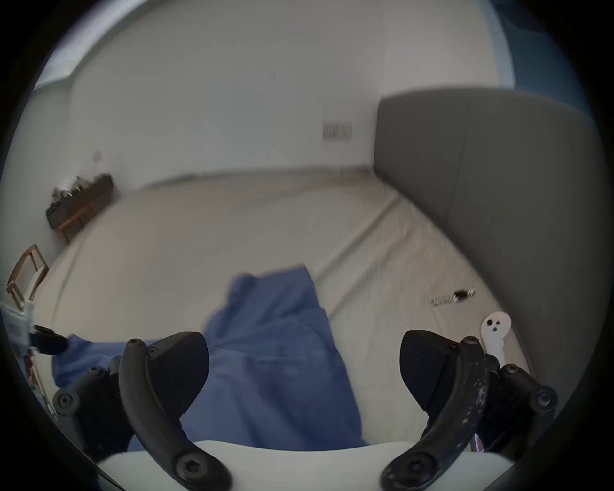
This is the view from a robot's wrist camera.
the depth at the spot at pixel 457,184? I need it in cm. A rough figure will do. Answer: 38cm
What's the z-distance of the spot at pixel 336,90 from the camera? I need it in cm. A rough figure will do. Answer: 81cm
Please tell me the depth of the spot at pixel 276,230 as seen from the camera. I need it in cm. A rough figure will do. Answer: 48cm
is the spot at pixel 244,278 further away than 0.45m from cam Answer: no
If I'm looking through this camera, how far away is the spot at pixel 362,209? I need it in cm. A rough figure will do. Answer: 58cm
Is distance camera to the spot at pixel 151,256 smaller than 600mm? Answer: yes
